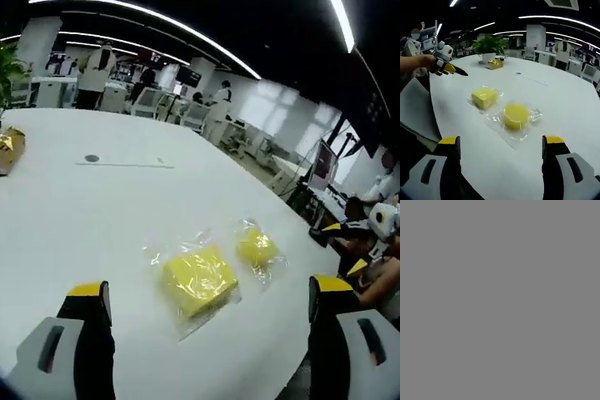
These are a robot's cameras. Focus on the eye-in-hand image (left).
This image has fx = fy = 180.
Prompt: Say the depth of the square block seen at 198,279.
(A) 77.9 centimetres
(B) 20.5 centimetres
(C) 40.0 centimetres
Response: (B) 20.5 centimetres

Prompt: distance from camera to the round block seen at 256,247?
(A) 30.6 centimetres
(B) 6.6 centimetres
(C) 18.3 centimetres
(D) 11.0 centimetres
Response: (A) 30.6 centimetres

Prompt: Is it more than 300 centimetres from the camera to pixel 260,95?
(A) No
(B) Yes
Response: (B) Yes

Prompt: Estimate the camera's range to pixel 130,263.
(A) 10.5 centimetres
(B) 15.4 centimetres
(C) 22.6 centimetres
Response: (C) 22.6 centimetres

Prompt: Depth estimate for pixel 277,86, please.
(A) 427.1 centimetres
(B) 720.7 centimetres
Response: (A) 427.1 centimetres

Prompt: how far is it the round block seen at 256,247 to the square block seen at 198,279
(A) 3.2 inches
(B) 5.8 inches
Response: (B) 5.8 inches

